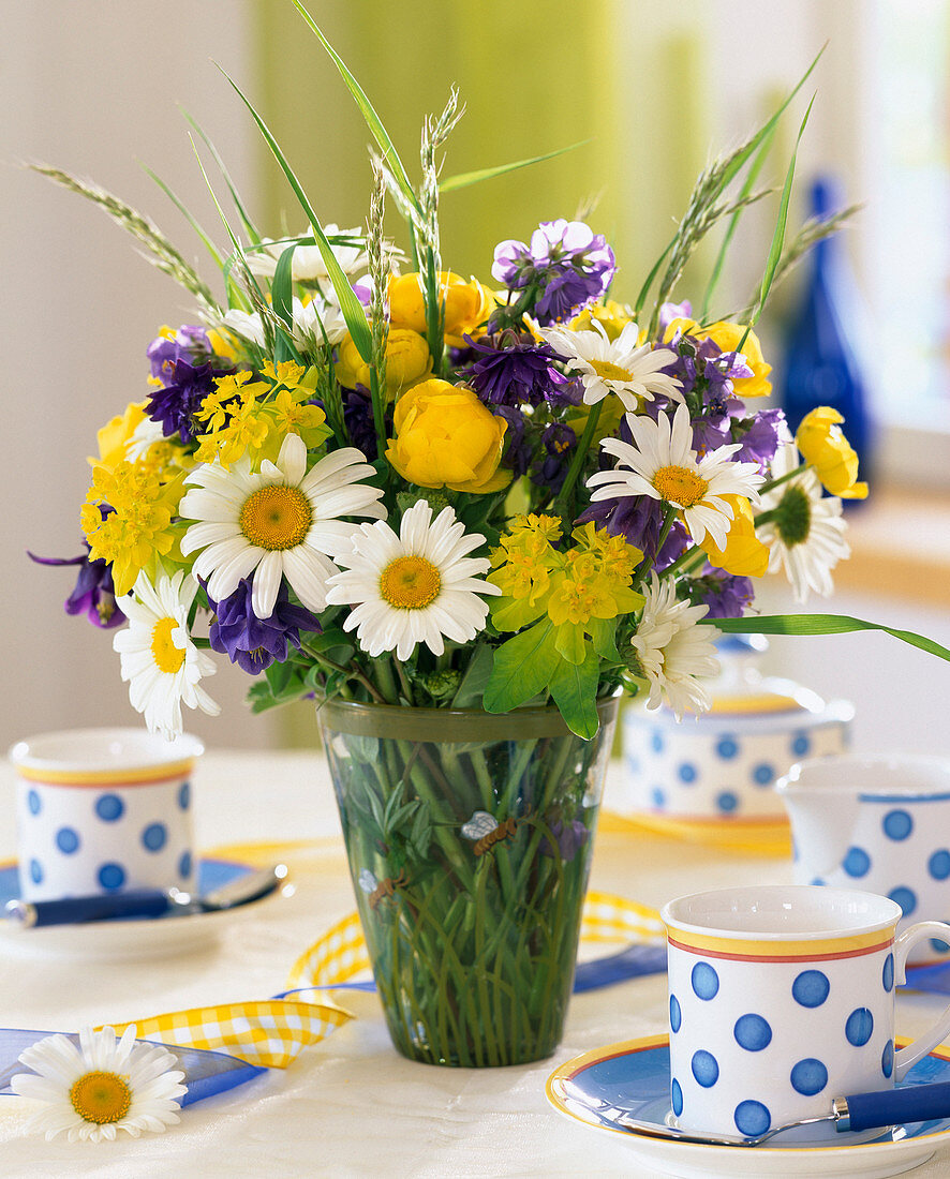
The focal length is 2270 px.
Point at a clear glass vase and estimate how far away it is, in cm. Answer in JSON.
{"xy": [470, 869], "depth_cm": 88.7}
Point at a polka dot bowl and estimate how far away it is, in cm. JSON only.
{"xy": [726, 754], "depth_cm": 124.0}
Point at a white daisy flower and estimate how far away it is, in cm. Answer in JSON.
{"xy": [275, 521], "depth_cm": 83.0}
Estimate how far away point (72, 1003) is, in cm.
99.8
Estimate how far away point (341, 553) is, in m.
0.82
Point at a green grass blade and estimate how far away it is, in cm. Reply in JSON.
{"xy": [323, 243], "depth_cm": 83.4}
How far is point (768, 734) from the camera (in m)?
1.24
